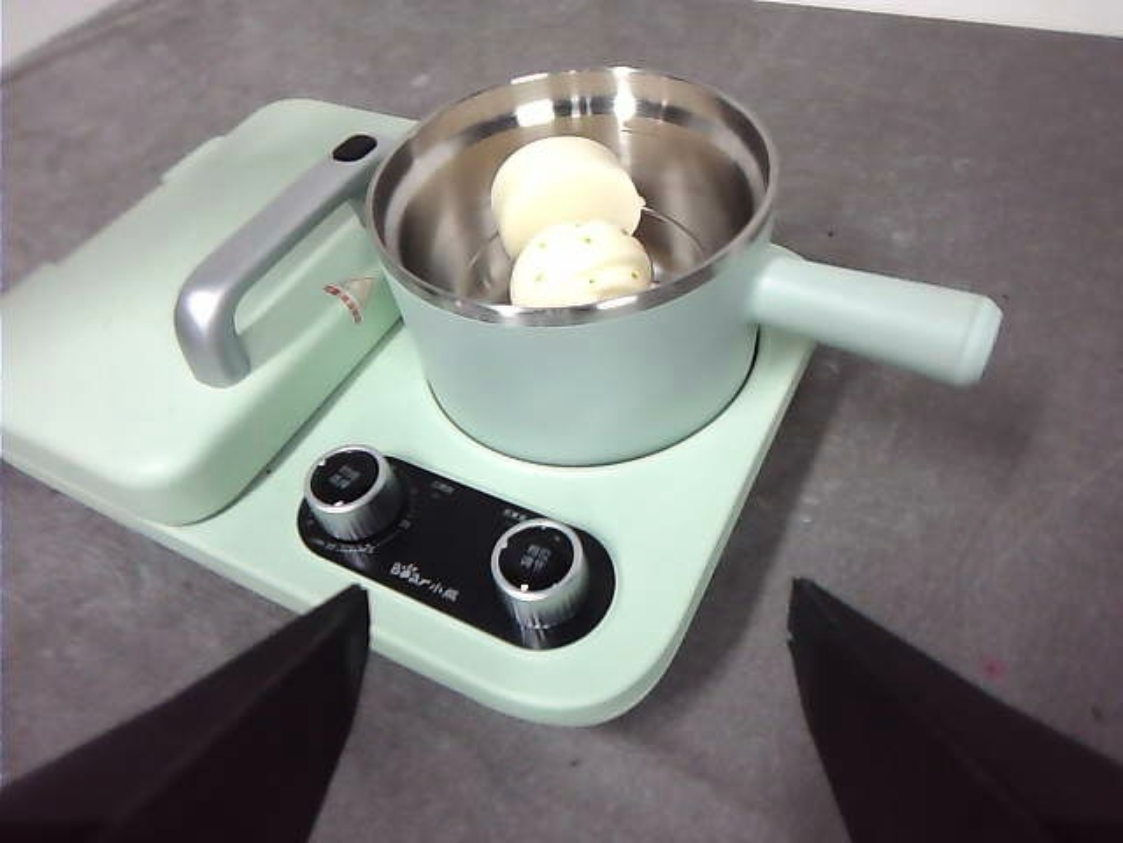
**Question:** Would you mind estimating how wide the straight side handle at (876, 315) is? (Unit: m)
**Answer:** 0.028 metres

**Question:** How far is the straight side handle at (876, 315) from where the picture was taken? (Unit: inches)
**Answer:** 10.7 inches

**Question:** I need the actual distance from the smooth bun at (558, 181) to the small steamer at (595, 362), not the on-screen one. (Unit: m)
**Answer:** 0.100 metres

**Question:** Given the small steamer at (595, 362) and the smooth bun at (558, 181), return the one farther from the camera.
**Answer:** the smooth bun

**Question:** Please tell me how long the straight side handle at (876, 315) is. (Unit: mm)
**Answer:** 79 millimetres

